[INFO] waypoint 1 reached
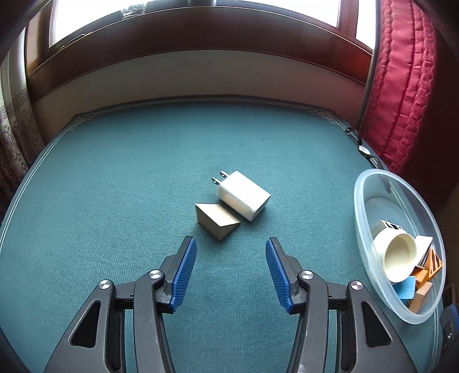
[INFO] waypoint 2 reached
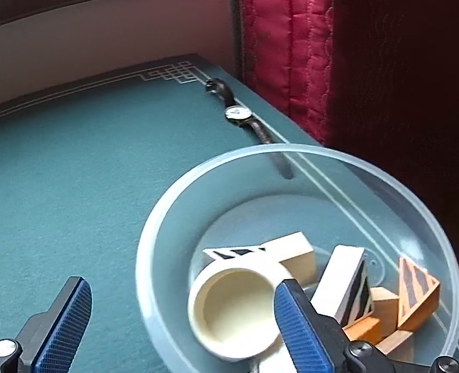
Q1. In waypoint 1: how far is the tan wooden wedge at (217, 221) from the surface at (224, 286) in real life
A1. 53 millimetres

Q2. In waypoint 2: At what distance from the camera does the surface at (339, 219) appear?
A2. 266 millimetres

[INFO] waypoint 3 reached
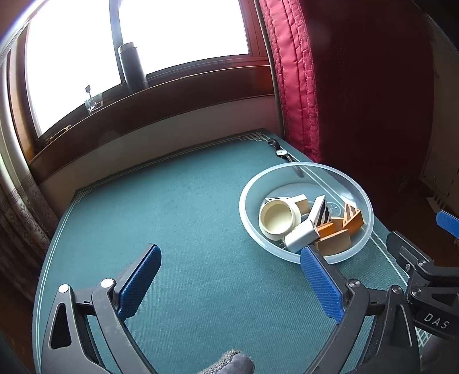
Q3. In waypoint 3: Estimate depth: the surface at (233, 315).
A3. 179 millimetres

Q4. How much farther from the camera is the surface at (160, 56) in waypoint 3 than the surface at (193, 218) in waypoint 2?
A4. 223 millimetres

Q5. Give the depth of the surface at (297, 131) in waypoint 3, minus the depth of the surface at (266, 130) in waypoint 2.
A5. 103 millimetres

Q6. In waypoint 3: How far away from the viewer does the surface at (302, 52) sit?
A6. 275 millimetres

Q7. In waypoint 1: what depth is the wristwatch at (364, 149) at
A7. 281 millimetres

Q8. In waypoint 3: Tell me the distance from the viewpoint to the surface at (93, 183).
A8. 508 millimetres

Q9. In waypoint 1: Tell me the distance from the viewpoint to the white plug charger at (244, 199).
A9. 158 millimetres

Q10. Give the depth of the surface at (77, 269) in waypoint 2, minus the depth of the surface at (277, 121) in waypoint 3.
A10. -389 millimetres

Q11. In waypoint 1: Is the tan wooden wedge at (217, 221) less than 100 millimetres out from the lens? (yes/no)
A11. no

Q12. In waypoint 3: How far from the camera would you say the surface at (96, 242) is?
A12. 297 millimetres

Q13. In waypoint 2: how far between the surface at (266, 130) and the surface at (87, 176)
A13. 189 millimetres

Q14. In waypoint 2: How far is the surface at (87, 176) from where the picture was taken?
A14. 287 millimetres

